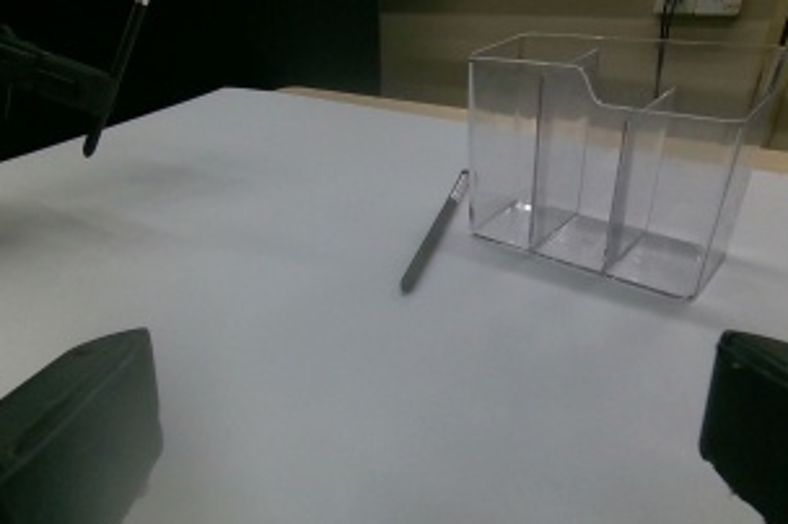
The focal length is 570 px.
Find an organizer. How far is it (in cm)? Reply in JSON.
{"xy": [620, 123], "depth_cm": 24.3}
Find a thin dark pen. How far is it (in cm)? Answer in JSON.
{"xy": [418, 258], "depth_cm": 31.4}
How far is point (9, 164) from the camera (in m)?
0.53
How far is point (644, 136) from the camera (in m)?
0.24
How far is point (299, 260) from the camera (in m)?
0.33
